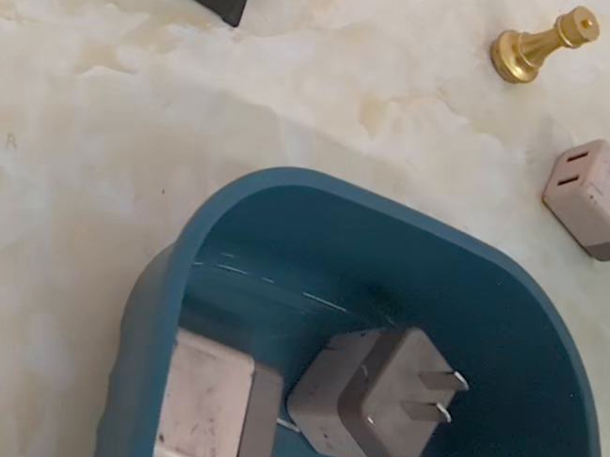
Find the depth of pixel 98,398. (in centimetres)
21.5
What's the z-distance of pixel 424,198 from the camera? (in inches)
13.0
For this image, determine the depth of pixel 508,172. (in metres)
0.372
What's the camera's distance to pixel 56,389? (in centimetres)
20.7
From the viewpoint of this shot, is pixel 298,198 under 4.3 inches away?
no
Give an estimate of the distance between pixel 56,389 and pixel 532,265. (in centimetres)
25.0
